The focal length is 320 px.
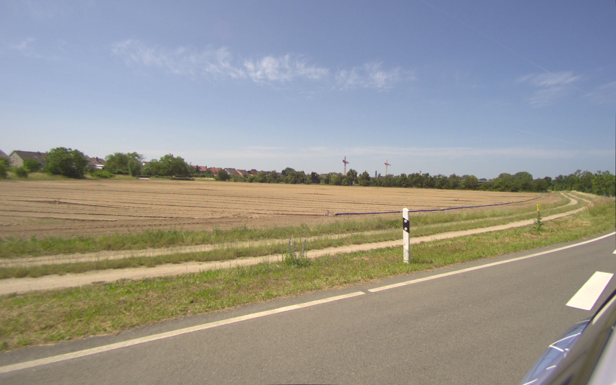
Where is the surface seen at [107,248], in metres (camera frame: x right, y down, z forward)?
(-5.11, 1.50, 8.28)

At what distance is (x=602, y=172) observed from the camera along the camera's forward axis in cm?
6441

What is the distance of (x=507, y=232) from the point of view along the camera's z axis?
1212 centimetres

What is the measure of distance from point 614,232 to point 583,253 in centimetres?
662

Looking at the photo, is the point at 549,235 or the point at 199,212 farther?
the point at 199,212

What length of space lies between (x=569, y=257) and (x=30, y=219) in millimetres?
17472

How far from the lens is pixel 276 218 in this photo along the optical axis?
15.1m

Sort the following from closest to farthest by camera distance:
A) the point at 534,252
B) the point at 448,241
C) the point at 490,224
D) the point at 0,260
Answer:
the point at 0,260
the point at 534,252
the point at 448,241
the point at 490,224

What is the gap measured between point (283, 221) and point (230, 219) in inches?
91.7

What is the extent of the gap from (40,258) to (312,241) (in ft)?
22.0

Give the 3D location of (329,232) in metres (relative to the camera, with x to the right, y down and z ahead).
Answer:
(0.79, 1.32, 10.02)

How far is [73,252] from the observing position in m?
7.88

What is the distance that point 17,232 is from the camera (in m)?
9.63

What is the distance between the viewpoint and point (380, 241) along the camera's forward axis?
10.6 metres

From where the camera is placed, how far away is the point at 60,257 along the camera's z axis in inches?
297

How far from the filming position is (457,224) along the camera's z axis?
1397 centimetres

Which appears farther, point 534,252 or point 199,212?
point 199,212

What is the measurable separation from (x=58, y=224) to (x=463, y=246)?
13.3 m

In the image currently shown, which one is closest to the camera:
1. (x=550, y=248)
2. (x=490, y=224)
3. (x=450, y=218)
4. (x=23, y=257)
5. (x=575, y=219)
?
(x=23, y=257)

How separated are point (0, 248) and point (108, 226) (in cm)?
380

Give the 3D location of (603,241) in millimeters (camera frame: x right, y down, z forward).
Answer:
(9436, 1584, 10051)

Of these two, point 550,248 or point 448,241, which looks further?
point 448,241

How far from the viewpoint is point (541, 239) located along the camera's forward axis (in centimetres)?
1008
